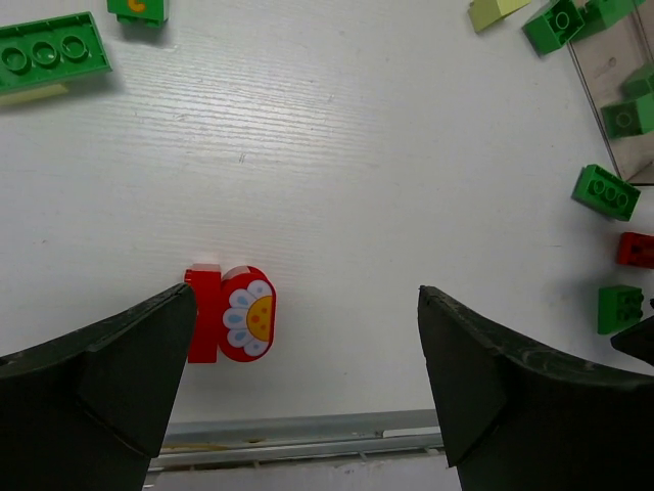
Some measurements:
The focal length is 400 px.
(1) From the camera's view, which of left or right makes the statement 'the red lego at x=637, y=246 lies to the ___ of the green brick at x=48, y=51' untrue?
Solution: left
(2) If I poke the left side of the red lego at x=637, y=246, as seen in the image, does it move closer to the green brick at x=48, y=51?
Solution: no
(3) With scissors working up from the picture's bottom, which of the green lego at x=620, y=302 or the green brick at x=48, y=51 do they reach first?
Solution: the green lego
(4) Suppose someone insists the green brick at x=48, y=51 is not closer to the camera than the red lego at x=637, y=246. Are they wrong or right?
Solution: wrong
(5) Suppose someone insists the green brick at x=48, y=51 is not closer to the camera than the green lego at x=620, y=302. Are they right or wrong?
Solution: wrong
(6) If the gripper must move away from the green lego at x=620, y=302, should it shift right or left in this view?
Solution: left
